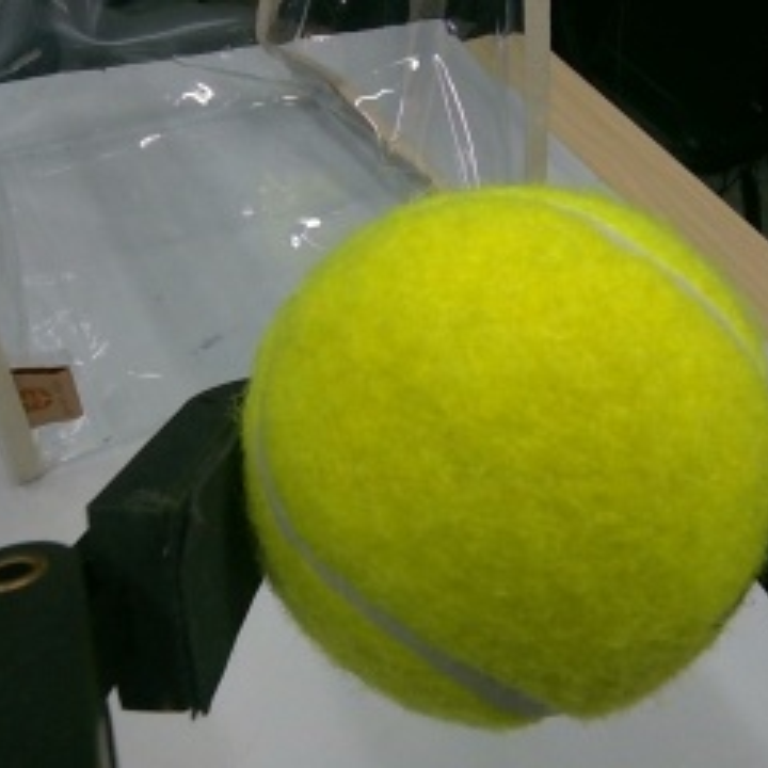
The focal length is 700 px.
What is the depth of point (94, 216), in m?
0.354
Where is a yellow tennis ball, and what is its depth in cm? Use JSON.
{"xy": [513, 430], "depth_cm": 6.3}
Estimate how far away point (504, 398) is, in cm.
6.4
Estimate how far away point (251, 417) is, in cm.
7.7
